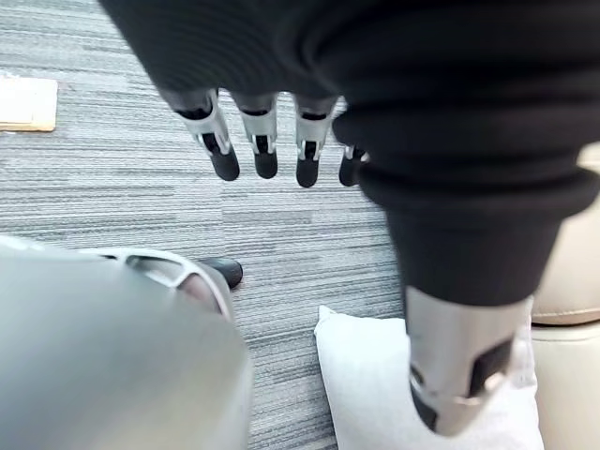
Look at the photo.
Give me the depth of point (191, 158).
Options: 585 mm | 273 mm
585 mm
The white cushion at (375, 384) vs point (94, 312): how much deeper into the scene is the first?
Options: 261 mm | 129 mm
261 mm
If you measured from the camera, how much farther would point (189, 318) be than point (174, 436)?
Options: 112 mm | 72 mm
72 mm
